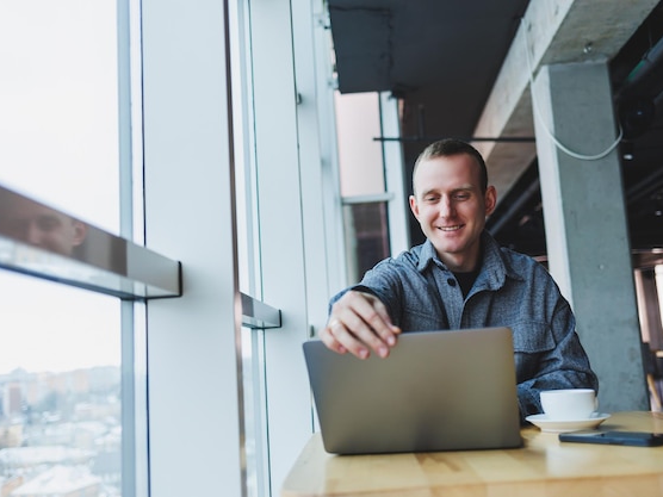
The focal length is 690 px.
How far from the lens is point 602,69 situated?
468 centimetres

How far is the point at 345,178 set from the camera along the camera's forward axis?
23.8 ft

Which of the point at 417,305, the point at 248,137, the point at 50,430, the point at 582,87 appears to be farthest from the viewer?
the point at 582,87

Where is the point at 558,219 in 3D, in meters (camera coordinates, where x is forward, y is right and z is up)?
(4.54, 1.51, 0.19)

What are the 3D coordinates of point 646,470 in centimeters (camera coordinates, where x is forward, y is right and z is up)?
(91, 42, -30)

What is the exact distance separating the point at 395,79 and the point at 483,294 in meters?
4.65

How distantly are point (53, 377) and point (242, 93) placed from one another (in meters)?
1.89

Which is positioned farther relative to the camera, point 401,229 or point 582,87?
point 401,229

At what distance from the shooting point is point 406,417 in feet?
3.74

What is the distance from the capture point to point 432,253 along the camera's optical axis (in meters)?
2.04

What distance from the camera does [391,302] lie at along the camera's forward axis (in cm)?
195

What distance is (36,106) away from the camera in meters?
1.09

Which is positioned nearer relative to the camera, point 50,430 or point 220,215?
point 50,430

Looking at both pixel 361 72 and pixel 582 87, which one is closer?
pixel 582 87

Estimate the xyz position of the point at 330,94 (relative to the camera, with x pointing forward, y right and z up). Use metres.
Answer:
(6.31, -0.01, 1.41)

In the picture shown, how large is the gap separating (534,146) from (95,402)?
21.2ft

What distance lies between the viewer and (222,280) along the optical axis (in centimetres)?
143

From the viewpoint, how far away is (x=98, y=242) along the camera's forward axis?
1.04 meters

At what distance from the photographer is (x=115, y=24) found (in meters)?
1.51

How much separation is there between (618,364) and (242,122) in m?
2.97

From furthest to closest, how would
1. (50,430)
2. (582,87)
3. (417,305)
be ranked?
(582,87), (417,305), (50,430)

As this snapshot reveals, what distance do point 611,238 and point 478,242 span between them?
2.71 meters

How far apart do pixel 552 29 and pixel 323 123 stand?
5.60 ft
